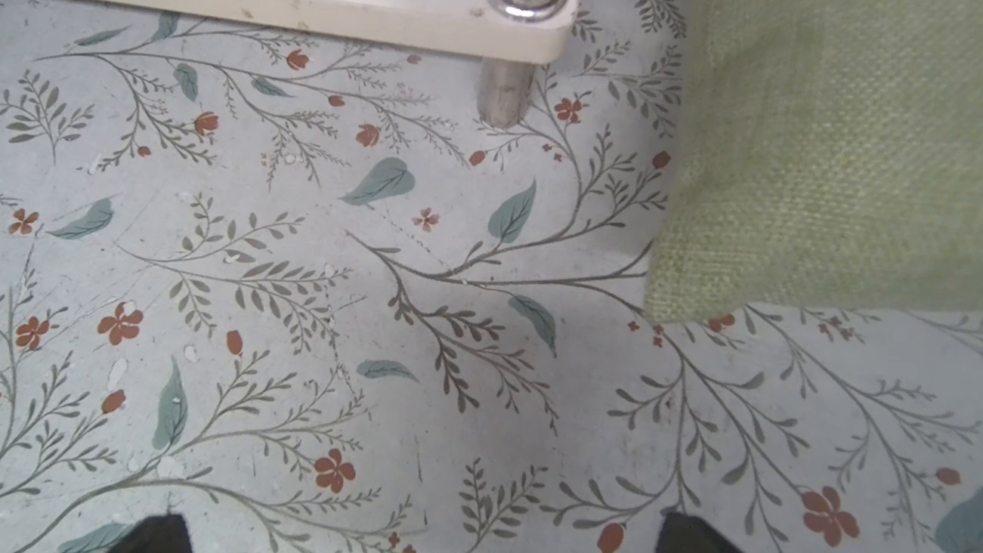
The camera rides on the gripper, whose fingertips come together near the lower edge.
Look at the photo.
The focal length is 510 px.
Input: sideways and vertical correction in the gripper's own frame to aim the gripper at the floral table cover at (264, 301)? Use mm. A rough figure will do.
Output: 68 millimetres left and 22 millimetres down.
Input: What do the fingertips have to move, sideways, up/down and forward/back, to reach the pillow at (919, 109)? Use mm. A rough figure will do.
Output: 123 millimetres right, 63 millimetres up and 67 millimetres forward.
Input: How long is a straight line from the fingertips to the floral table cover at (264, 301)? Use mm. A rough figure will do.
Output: 141 millimetres.
